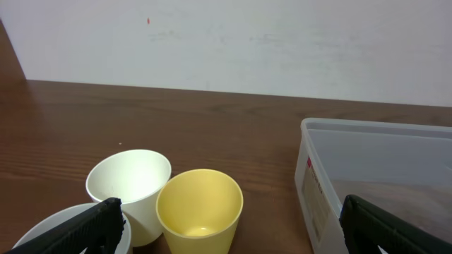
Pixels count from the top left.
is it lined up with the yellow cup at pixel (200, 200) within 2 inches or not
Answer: No.
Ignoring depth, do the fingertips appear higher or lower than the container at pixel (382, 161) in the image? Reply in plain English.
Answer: In the image, the fingertips appear lower than the container at pixel (382, 161).
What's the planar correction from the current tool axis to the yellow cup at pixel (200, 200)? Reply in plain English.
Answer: In the tool frame, pointing the fingers straight at the yellow cup at pixel (200, 200) calls for a shift of 2.9 centimeters left and 10.6 centimeters down.
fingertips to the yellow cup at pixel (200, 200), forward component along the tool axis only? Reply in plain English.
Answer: Along the gripper's pointing direction, the yellow cup at pixel (200, 200) lies ahead of the fingertips by 11.5 centimeters.
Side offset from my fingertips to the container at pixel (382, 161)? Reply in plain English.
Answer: To line the gripper up with the container at pixel (382, 161), it needs to move 22.6 centimeters right.
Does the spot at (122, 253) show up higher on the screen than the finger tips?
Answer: No.
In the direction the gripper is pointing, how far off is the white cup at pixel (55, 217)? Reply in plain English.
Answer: The approach depth from the fingertips to the white cup at pixel (55, 217) is about 5.9 centimeters.
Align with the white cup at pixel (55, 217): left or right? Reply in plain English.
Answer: Relative to the gripper, the white cup at pixel (55, 217) is on the left.
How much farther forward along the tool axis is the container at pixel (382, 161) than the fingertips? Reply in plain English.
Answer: Counting only the direction the gripper points, the container at pixel (382, 161) is ahead of the jaw tips by 20.5 centimeters.
